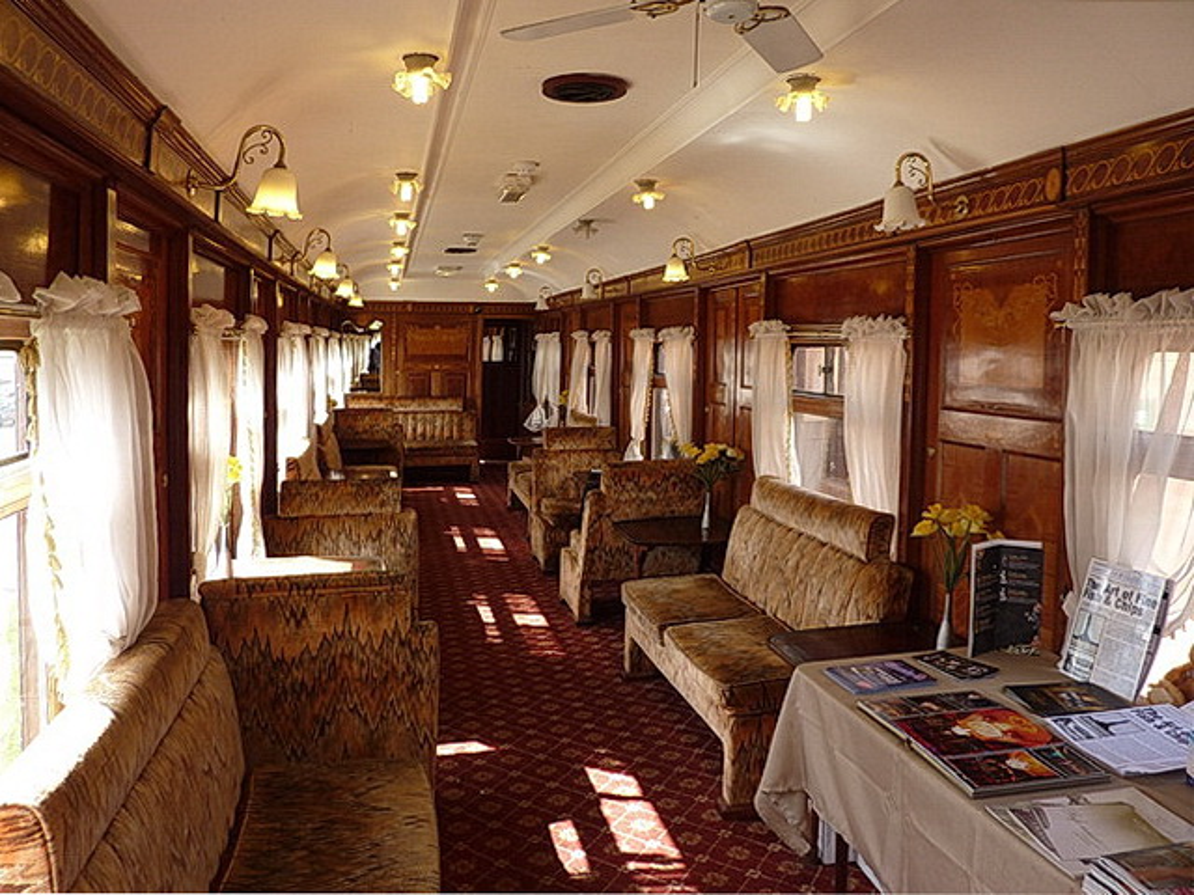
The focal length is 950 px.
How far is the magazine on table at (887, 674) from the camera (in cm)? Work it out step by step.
Edge pixels: (824, 673), (936, 683)
Actual size ≈ 34.7 cm
Size in the image = √((936 - 824)² + (683 - 673)²) = 112 px
Depth = focal length · actual size / size in the image = 950 · 34.7 / 112 = 294.3 cm
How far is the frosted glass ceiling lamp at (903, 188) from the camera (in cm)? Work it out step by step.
Edge pixels: (918, 151), (891, 235)
Actual size ≈ 34.5 cm
Size in the image = √((918 - 891)² + (235 - 151)²) = 88 px
Depth = focal length · actual size / size in the image = 950 · 34.5 / 88 = 372.4 cm
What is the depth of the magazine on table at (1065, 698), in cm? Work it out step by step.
Edge pixels: (1002, 690), (1129, 704)
Actual size ≈ 36.9 cm
Size in the image = √((1129 - 1002)² + (704 - 690)²) = 128 px
Depth = focal length · actual size / size in the image = 950 · 36.9 / 128 = 273.9 cm
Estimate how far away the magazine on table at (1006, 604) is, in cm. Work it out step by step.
Edge pixels: (1008, 539), (1004, 652)
Actual size ≈ 36.9 cm
Size in the image = √((1008 - 1004)² + (652 - 539)²) = 113 px
Depth = focal length · actual size / size in the image = 950 · 36.9 / 113 = 310.2 cm
